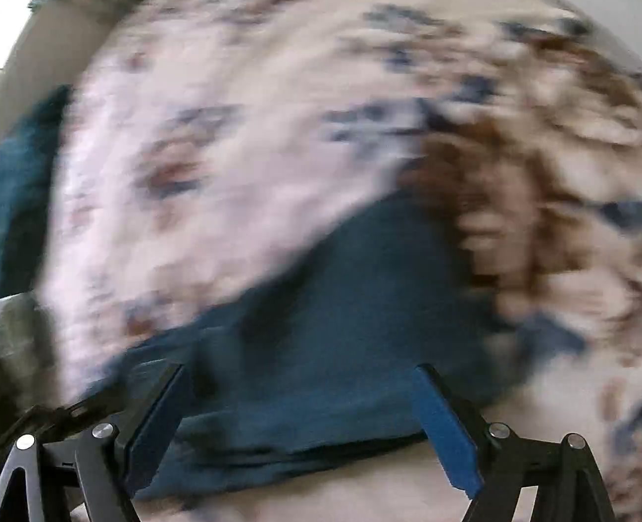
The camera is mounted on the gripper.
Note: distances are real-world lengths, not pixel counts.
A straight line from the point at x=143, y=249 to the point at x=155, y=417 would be 26.8 cm long.
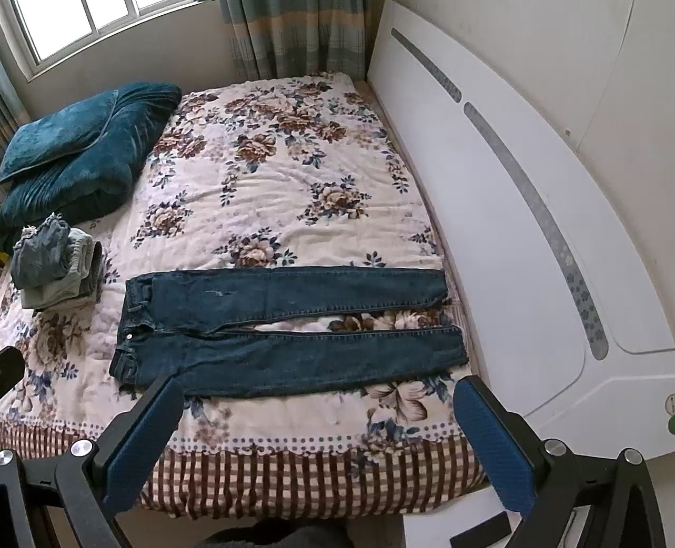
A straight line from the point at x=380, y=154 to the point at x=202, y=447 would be 98.3 cm long.
